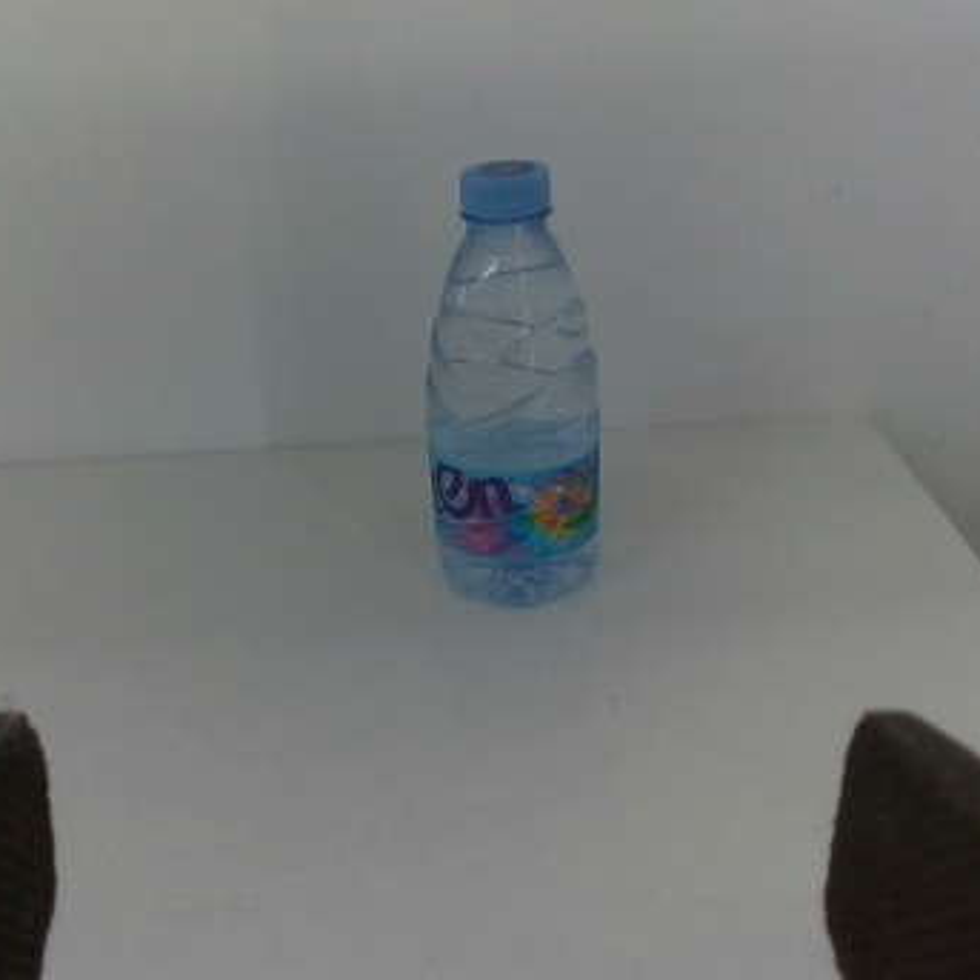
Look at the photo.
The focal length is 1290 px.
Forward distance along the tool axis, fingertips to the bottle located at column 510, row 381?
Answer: 34.7 cm.
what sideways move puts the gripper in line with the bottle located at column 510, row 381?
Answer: Right 4.1 cm.
